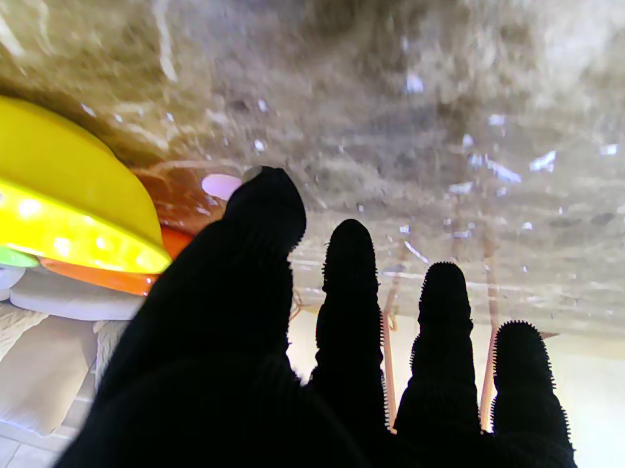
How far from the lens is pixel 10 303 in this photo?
83.3cm

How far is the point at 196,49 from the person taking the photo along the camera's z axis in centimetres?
11.0

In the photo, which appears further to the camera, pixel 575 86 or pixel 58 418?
pixel 58 418

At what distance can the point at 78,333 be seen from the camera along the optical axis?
2.363ft

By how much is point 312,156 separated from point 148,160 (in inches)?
3.58

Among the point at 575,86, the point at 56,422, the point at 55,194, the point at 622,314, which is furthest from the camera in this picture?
the point at 56,422

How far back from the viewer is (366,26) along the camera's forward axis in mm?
92

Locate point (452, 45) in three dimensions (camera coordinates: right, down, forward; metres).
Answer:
(0.037, -0.049, 0.092)

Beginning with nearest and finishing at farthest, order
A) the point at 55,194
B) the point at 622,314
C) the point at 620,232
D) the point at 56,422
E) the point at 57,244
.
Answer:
the point at 55,194, the point at 620,232, the point at 57,244, the point at 622,314, the point at 56,422

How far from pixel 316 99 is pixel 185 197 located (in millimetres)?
136

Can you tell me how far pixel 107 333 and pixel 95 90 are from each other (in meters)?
0.684

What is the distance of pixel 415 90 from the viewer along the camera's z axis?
4.27 inches

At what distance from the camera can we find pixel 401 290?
36.8 cm

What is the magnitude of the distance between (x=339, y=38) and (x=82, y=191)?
0.353 ft

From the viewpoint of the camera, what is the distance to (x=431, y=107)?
0.114 metres

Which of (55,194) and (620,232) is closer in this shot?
(55,194)

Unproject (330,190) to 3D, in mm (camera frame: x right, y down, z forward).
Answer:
(10, -22, 183)

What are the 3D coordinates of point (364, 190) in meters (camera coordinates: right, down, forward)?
(0.026, -0.022, 0.176)

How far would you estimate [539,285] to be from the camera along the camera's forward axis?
0.271 m

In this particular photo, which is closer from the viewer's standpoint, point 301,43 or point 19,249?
point 301,43

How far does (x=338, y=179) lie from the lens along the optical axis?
0.169 m

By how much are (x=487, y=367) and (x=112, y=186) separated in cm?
48.1

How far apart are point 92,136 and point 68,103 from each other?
1.9cm
